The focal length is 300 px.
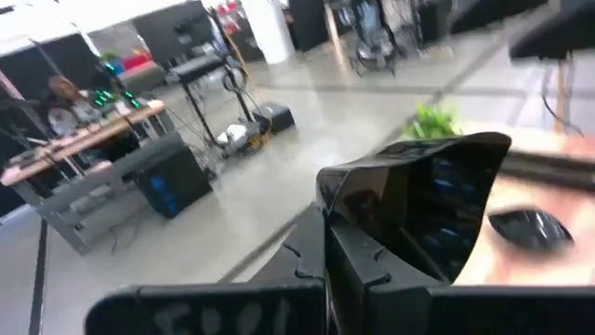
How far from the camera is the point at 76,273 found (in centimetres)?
241.5

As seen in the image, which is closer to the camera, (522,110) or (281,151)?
(522,110)

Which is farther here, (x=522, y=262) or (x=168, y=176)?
(x=168, y=176)

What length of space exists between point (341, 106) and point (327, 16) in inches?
91.69

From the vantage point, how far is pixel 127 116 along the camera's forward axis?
258.2cm

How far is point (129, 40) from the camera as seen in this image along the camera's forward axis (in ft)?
12.160

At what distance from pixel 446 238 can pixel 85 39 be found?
436.9cm

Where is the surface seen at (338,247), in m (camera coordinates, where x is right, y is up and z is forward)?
(0.010, -0.021, 0.081)

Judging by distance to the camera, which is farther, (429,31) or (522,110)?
(429,31)

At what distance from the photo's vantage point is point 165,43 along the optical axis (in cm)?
290.5

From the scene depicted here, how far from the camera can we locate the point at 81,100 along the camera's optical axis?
8.956 ft

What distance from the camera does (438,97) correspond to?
2968 mm

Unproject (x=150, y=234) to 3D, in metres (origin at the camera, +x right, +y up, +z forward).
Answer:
(-1.277, -0.550, 2.549)

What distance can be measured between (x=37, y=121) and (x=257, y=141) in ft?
7.096

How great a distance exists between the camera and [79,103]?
2.706 meters

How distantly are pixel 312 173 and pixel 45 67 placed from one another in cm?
319.7

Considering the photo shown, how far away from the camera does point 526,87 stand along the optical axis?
262.6 cm
